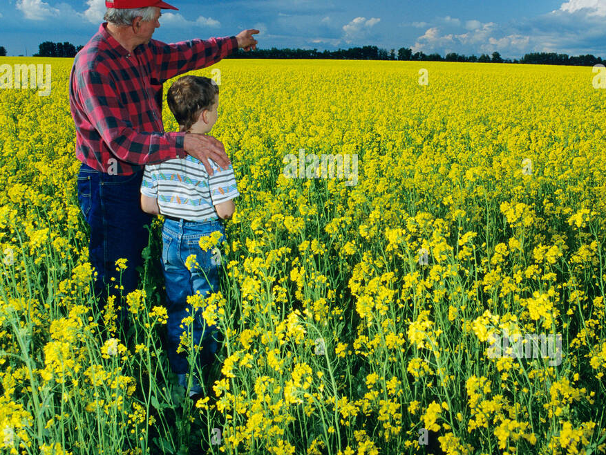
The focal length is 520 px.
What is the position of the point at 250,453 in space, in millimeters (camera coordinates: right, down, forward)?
(-228, 986, 2349)

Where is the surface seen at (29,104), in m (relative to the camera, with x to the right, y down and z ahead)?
(-6.42, -2.91, 12.32)

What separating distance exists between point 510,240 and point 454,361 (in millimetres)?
1028

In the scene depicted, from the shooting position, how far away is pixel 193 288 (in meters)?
3.16

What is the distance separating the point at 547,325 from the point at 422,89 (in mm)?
15097

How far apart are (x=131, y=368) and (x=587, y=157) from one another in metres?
6.43

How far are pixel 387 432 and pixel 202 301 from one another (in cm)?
111

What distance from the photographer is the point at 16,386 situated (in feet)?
10.2

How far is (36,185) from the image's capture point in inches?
235

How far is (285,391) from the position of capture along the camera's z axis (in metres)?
2.22

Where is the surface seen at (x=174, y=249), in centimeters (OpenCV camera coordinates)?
(-76, 13, 311)

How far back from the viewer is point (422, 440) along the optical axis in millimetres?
2417

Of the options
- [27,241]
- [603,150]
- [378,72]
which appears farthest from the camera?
[378,72]

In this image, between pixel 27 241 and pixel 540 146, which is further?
pixel 540 146

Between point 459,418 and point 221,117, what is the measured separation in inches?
348

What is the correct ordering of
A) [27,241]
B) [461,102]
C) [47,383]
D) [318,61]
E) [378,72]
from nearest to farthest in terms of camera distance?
[47,383], [27,241], [461,102], [378,72], [318,61]

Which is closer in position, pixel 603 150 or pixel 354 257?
pixel 354 257

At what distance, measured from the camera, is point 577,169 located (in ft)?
20.9

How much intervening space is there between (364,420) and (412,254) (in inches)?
58.7

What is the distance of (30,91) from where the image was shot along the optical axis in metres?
15.2

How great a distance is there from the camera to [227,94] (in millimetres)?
14154

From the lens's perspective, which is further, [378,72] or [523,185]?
[378,72]

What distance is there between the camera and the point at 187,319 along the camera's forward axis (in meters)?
2.71
